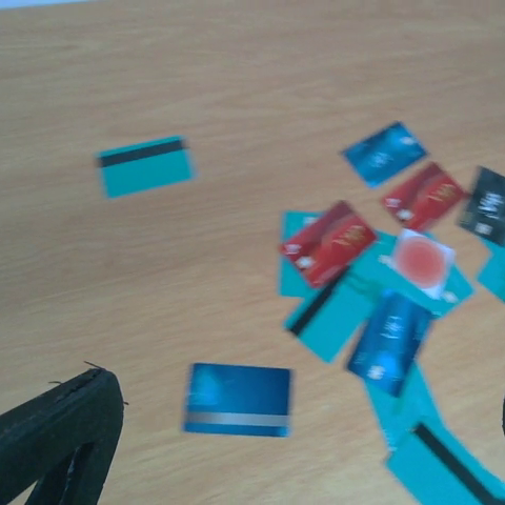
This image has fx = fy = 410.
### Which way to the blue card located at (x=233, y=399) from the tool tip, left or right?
Left.

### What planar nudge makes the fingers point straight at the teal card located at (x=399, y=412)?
72 mm to the right, then 205 mm down.

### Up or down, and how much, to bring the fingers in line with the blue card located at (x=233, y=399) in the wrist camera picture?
185 mm down.

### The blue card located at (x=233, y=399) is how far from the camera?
336 mm.

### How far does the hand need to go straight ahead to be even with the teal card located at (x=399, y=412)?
183 mm.

